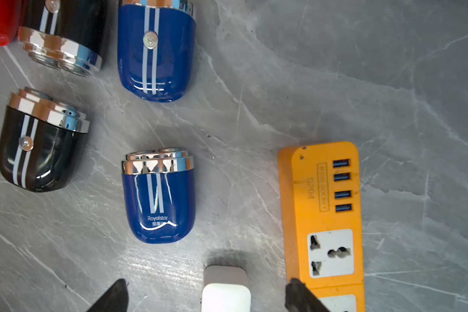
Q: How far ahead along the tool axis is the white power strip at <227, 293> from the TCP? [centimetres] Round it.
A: 5
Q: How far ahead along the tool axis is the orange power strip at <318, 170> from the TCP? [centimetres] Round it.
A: 7
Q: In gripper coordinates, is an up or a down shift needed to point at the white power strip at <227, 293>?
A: down
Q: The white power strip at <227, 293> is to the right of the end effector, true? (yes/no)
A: Yes.
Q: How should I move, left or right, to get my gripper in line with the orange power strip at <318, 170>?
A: right
